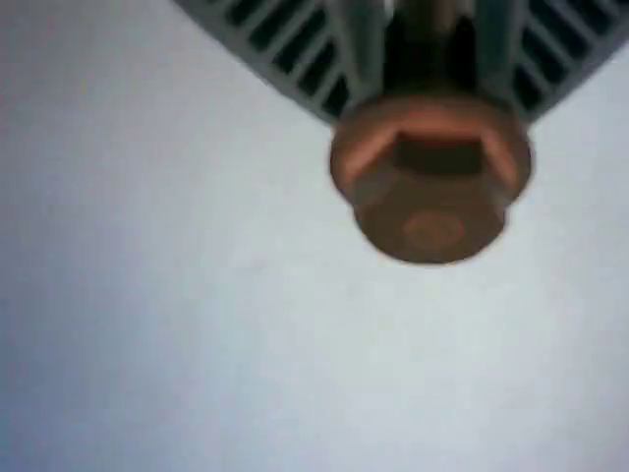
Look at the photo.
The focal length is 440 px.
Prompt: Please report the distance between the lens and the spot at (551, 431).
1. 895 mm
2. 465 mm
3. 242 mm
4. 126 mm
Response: 3.

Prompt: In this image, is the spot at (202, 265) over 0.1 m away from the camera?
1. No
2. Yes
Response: 2.

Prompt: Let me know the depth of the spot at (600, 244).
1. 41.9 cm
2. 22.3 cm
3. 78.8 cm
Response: 2.

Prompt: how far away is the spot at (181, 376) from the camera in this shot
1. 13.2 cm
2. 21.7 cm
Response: 2.

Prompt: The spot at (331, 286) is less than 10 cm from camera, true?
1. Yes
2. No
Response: 2.

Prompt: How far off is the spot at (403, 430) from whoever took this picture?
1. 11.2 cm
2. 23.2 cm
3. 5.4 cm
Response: 2.

